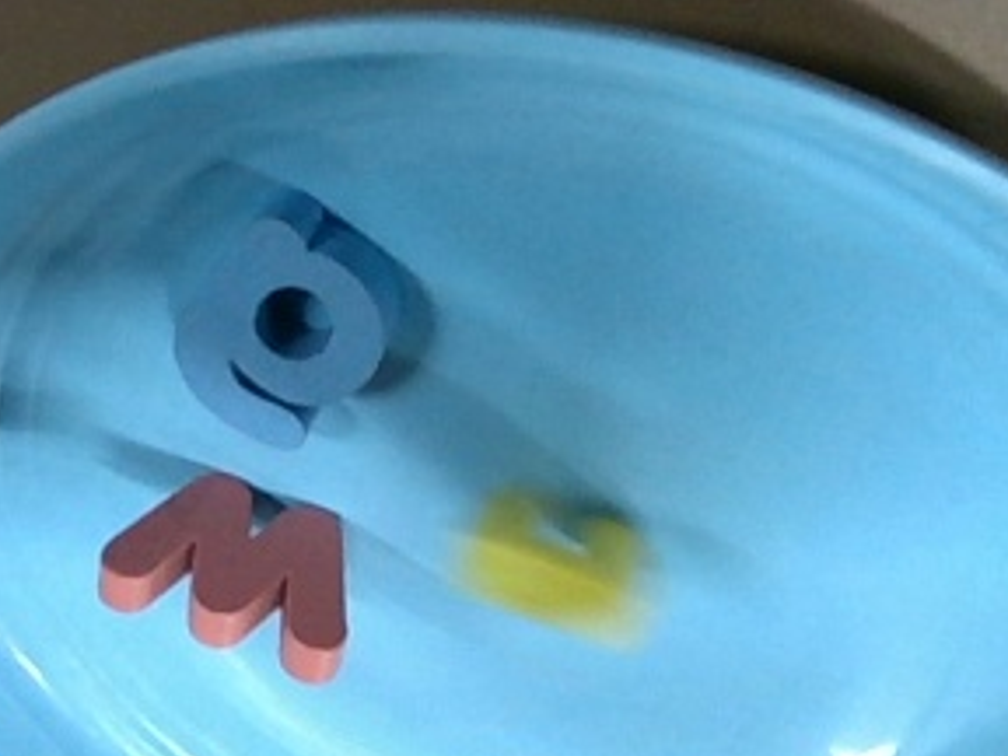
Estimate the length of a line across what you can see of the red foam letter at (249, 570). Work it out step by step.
Physical size ≈ 3.1 cm
Opposite edges: (131, 525), (344, 606)
Size in the image = sqrt((344 - 131)^2 + (606 - 525)^2) = 228 px
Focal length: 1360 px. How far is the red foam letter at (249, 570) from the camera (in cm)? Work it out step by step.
Distance = focal length * physical size / size in the image = 1360 * 3.1 / 228 = 18.5 cm
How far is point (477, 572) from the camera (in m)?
0.192
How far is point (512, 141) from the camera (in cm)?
14.9
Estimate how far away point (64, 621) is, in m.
0.220
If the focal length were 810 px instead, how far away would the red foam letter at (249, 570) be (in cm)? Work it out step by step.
Distance = focal length * physical size / size in the image = 810 * 3.1 / 228 = 11.0 cm
